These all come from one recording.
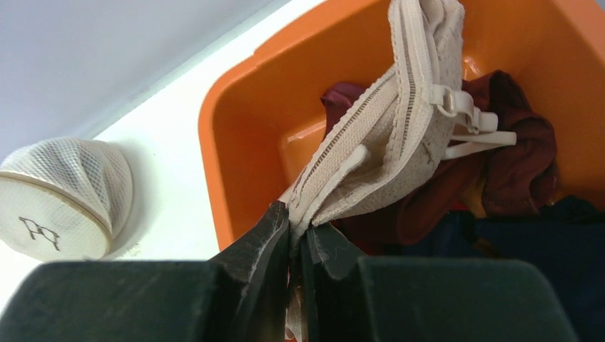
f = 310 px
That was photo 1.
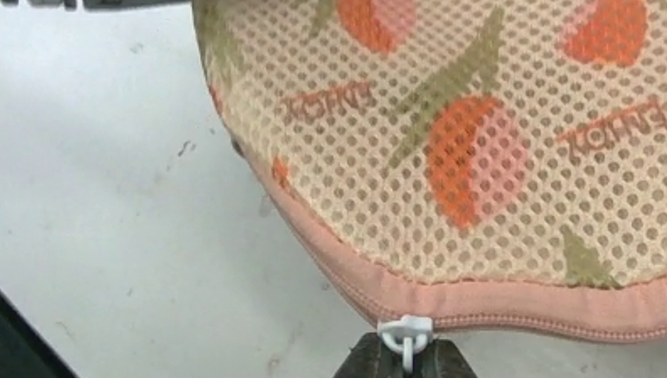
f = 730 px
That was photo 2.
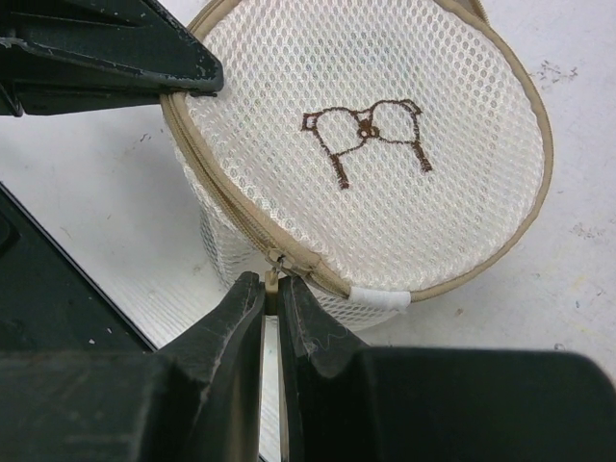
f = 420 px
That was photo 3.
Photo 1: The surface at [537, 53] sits 0.217 m from the camera.
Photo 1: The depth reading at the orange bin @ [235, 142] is 0.288 m.
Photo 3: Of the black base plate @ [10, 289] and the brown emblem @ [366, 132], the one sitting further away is the black base plate.
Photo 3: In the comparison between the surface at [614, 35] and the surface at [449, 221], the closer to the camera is the surface at [449, 221].
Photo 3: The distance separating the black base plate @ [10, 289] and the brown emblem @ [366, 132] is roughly 0.297 m.
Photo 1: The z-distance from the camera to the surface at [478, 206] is 0.237 m.
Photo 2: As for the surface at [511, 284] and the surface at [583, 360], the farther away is the surface at [583, 360].
